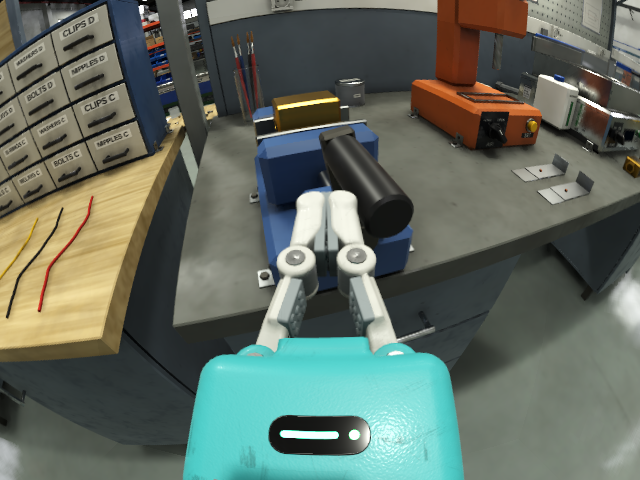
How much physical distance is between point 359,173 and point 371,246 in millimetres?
102

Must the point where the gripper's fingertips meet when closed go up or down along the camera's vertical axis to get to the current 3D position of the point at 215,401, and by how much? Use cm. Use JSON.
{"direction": "down", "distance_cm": 4.1}

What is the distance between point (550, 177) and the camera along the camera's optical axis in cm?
43.3

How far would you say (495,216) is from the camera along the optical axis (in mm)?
361

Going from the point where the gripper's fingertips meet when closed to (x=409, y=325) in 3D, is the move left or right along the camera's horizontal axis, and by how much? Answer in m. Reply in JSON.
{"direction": "right", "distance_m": 0.153}

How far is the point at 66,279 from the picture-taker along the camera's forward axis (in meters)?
0.332

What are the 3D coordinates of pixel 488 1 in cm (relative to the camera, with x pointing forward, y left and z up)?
(35.8, -31.7, 44.9)

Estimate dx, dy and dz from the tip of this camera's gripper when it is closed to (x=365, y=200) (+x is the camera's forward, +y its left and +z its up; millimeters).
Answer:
(-6, -15, 8)

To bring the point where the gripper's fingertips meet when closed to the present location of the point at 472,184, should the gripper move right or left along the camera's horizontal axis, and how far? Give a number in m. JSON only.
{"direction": "right", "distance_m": 0.242}

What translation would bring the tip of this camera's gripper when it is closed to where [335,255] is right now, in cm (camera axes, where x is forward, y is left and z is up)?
(-2.0, -0.2, -1.3)

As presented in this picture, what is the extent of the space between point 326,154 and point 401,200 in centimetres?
6.2

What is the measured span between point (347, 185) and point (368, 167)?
1.2 centimetres

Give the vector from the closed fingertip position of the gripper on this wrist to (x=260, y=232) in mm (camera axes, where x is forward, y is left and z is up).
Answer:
(253, 80, 2)

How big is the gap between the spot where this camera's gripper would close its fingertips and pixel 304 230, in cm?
1.7

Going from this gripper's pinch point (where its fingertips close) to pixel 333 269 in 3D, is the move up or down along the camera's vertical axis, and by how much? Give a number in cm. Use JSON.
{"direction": "down", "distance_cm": 1.8}

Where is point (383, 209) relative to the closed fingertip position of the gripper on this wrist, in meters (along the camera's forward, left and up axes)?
(-0.010, -0.021, 0.004)

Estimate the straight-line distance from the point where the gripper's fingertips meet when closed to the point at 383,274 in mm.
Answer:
201

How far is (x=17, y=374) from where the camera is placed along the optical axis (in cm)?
34.2

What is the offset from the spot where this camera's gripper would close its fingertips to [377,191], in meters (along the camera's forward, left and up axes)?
(-0.008, -0.019, 0.011)

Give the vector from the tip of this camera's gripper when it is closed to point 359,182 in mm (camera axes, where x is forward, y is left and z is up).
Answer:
(1, -14, 17)
